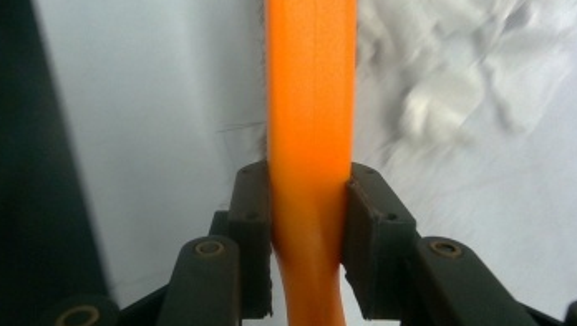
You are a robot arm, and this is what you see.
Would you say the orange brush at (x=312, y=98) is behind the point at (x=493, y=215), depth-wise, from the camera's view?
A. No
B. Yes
A
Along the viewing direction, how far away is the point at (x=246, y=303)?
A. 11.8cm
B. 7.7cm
B
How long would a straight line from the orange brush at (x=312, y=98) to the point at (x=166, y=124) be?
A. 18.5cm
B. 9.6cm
B
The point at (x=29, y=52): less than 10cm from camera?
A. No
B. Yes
A
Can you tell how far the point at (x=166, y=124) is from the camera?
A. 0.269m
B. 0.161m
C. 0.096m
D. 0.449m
B
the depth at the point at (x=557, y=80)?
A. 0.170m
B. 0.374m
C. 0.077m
A
